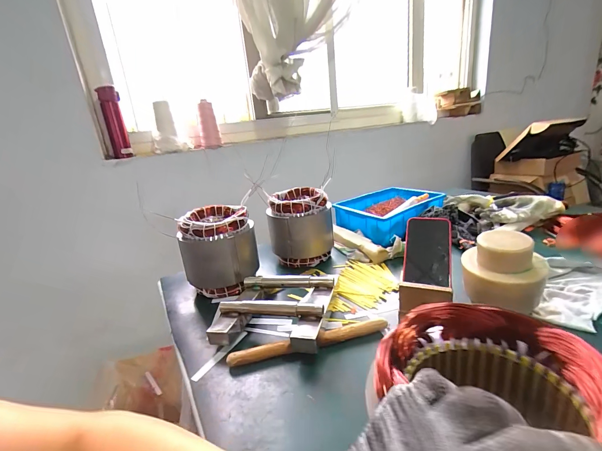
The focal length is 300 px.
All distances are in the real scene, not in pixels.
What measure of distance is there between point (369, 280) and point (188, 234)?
0.371 meters

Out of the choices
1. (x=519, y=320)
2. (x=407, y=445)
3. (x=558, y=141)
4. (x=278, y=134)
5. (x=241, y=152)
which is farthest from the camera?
(x=558, y=141)

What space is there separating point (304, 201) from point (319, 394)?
38.2cm

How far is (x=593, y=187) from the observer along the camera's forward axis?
1632mm

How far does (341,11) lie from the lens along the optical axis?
4.317 ft

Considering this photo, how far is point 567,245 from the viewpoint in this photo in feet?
2.222

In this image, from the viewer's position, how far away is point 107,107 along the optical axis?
91.7 cm

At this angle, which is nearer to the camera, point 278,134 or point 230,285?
point 230,285

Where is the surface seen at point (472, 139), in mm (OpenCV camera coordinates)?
(1026, -513, 1793)

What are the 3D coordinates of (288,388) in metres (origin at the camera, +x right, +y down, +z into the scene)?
(-0.016, 0.216, 0.397)

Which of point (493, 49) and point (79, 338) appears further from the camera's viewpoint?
point (493, 49)

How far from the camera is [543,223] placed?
0.783m

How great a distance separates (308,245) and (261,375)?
0.362 metres

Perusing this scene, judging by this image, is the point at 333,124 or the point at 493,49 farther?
the point at 493,49

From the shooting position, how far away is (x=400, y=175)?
1.713m

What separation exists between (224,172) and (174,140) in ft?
0.621

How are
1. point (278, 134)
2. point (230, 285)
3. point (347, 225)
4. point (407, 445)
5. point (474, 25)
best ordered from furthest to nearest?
point (474, 25), point (278, 134), point (347, 225), point (230, 285), point (407, 445)

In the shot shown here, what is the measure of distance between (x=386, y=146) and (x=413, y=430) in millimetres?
1504

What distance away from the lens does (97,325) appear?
1.100 meters

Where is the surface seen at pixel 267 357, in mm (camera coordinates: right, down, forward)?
(-50, 194, 441)

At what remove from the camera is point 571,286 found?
522 mm

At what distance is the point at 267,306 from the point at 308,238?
27.3 cm

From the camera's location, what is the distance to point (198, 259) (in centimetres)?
59.2
